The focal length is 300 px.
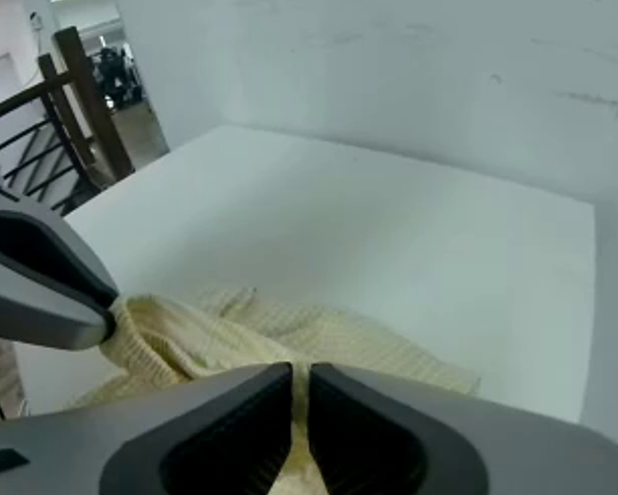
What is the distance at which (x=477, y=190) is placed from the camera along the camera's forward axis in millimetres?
395

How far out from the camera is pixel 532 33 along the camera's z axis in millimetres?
264

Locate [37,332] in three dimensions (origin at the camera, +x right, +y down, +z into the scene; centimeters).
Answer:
(-13.3, 4.6, 12.0)

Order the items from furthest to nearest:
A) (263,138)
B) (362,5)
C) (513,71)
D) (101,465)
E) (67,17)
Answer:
(67,17) > (263,138) > (362,5) > (513,71) > (101,465)

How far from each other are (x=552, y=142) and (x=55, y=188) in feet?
9.799

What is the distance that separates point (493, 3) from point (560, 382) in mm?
413

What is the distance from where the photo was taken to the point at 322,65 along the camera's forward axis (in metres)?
0.476

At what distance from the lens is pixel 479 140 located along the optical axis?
1.296 ft

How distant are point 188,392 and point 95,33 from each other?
18.565 feet

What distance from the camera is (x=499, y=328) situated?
0.256 metres

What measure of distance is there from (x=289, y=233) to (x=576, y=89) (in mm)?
412

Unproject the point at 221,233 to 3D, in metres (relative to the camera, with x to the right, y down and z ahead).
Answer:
(-0.124, -0.019, 0.422)

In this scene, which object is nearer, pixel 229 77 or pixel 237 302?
pixel 237 302

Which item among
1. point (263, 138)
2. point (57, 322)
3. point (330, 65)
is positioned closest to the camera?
point (57, 322)

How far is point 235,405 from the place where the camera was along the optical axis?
0.082m

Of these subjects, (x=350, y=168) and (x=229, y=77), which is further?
(x=229, y=77)

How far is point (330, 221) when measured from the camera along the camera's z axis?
1.324 feet

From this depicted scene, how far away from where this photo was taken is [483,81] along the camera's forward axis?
340 millimetres

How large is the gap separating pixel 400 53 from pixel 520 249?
31.6 centimetres

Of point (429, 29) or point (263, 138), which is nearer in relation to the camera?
point (429, 29)

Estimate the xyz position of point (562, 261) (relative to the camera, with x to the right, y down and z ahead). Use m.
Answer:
(0.280, 0.023, 0.285)

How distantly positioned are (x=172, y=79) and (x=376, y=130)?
2.181 feet

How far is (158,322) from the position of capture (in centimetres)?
15.2
